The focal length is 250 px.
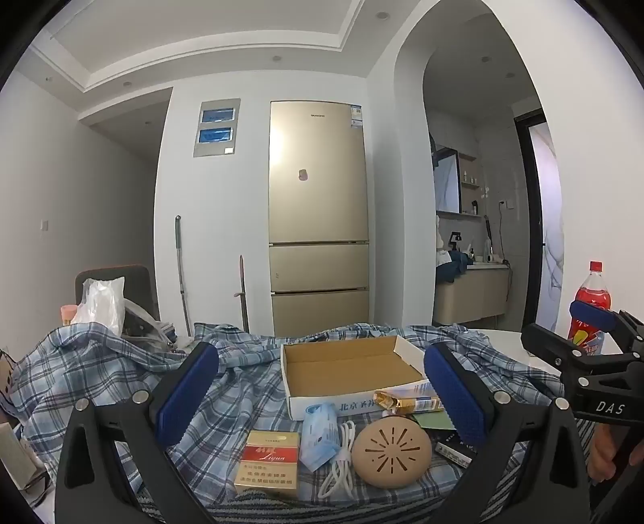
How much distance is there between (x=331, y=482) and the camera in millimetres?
178

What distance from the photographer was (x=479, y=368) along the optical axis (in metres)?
0.372

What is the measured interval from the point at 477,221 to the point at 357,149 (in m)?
1.487

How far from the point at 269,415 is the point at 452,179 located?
236.4 centimetres

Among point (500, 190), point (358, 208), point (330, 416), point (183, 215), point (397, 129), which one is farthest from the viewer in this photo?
point (500, 190)

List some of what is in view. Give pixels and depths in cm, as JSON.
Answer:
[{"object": "cardboard tray", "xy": [347, 363], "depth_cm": 44.8}, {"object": "blue soft pack", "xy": [320, 435], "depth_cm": 20.9}]

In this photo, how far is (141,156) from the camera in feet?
8.658

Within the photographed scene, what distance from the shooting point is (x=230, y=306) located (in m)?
1.697

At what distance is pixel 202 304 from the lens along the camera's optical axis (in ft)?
5.443

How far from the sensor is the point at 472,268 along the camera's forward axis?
1483 millimetres

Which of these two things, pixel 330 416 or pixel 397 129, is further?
pixel 397 129

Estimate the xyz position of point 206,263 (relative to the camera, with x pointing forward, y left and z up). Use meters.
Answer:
(1.638, 0.826, 0.059)

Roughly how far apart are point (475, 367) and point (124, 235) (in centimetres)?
362.6

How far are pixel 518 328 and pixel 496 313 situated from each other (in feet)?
1.186

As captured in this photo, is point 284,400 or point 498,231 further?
point 498,231

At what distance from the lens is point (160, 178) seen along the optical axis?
1501 mm

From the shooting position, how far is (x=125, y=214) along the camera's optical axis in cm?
245.9

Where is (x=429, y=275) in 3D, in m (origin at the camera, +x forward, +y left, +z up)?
(1.472, -0.684, -0.021)
